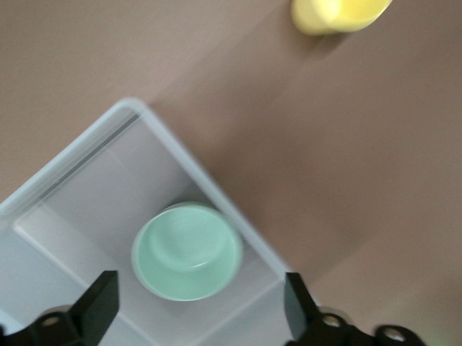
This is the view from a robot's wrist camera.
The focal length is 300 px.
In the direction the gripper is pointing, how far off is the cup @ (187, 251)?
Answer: 214 millimeters.
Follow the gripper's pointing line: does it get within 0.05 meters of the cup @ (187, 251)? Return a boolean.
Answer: False
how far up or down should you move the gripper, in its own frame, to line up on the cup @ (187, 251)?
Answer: 67 millimeters down.
